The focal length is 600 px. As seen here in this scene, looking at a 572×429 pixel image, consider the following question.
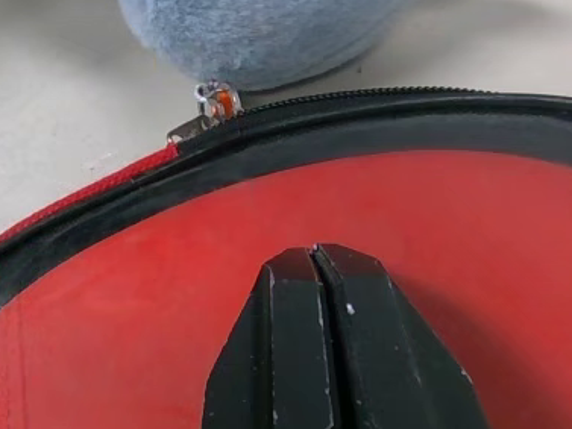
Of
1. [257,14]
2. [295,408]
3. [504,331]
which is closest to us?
[295,408]

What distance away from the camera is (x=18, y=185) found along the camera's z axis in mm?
181

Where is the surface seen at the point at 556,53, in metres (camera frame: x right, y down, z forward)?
(0.080, -0.048, 0.182)

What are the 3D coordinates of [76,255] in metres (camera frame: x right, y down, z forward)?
(-0.044, 0.009, 0.124)

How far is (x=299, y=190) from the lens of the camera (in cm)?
12.6

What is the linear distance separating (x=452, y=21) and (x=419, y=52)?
2.0 centimetres

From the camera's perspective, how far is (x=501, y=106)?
0.132m

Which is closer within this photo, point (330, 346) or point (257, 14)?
point (330, 346)

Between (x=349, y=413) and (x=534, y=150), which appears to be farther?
(x=534, y=150)

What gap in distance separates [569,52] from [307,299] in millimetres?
145

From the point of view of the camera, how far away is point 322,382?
65mm

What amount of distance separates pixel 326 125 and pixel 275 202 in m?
0.024

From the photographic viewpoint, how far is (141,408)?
0.100 m

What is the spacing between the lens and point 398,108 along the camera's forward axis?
0.134 m

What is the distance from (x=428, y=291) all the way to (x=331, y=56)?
8.4 cm

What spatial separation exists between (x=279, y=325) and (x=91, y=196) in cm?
7.5

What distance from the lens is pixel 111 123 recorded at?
0.637 feet

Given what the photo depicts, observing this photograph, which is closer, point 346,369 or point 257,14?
point 346,369

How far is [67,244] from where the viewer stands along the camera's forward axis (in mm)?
127

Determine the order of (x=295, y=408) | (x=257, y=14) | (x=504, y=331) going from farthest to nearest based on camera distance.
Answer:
(x=257, y=14)
(x=504, y=331)
(x=295, y=408)

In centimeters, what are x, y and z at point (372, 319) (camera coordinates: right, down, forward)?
(1.0, 1.3, 7.3)

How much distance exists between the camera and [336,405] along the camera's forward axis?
0.208ft

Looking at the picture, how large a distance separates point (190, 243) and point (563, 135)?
0.080 m
